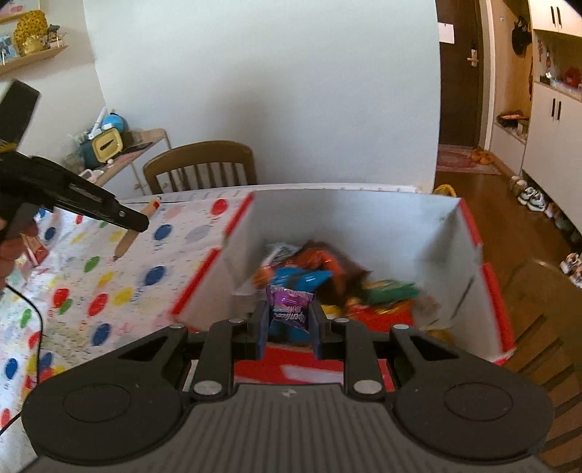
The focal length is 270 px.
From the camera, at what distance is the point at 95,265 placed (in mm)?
463

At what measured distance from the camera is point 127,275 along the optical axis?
0.422 m

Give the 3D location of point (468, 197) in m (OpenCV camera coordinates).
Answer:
(1.362, -0.345, 1.706)

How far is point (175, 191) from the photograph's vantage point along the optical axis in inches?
37.94

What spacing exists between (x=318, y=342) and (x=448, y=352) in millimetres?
45

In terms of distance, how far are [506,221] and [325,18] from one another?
167.6 centimetres

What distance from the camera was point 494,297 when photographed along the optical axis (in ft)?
0.567

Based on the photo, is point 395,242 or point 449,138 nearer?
point 395,242

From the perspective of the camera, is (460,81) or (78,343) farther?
(460,81)

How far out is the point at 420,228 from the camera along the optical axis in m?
0.322

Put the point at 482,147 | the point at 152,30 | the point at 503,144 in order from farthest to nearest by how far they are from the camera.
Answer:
the point at 482,147 → the point at 503,144 → the point at 152,30

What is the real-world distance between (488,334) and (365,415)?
0.194m

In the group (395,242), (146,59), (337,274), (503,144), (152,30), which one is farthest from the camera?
(503,144)

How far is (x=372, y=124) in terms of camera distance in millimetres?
1030

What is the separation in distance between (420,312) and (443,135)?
2717 mm

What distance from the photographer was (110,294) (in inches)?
15.36

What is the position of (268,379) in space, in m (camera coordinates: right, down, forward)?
(-0.018, 0.129, 0.235)

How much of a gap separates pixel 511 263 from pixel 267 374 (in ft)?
5.259

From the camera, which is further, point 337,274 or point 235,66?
point 235,66

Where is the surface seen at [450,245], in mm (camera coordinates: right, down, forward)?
(213, 3, 311)

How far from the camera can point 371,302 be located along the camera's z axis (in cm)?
24.9

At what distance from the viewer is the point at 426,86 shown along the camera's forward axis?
0.871 metres

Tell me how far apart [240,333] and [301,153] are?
45.74 inches
